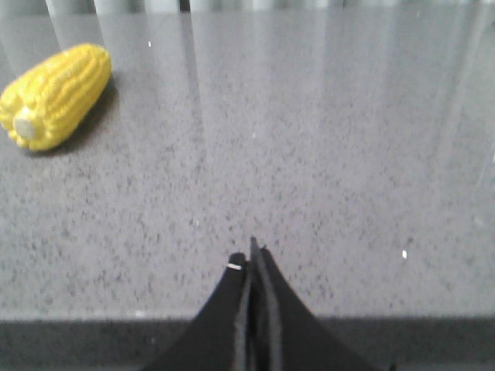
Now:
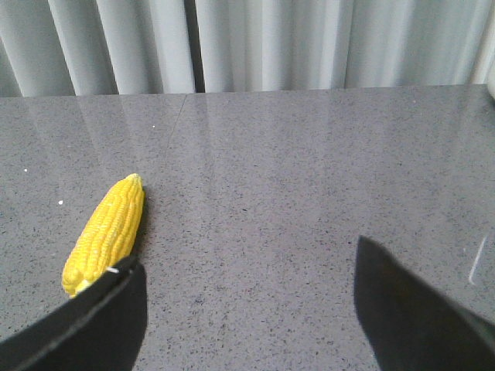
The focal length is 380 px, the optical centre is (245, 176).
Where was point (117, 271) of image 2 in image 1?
on the gripper
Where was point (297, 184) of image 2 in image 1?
[290, 67]
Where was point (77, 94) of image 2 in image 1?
[51, 14]
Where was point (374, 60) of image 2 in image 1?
out of view
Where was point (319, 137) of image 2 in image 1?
[316, 37]
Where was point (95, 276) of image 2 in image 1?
[38, 101]
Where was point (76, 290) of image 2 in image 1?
[14, 119]
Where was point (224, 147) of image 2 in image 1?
[209, 45]
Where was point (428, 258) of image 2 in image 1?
[444, 113]
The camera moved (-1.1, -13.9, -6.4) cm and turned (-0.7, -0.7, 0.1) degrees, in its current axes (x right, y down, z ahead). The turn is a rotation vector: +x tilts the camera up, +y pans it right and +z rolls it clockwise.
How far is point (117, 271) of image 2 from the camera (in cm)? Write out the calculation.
In image 1: it moves with the camera, so can't triangulate
Estimated depth ≈ 9.9 cm
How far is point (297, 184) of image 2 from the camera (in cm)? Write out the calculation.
In image 1: (290, 67)
Lens distortion: small
Corrected for the turn = (290, 67) rotated by (0.7, 0.7, -0.1) degrees = (295, 62)
Shift in y = 62 − 184 = -122 px
Pixels from centre = 62 − 176 = -114 px
Depth = (focal length × move down − pixels from centre × move ahead) ÷ shift = (380 × (-13.9) − (-114) × (-6.4)) ÷ (-122) = (-5282 − 729.6) ÷ (-122) = -6011.6 ÷ (-122) = 49.3 cm
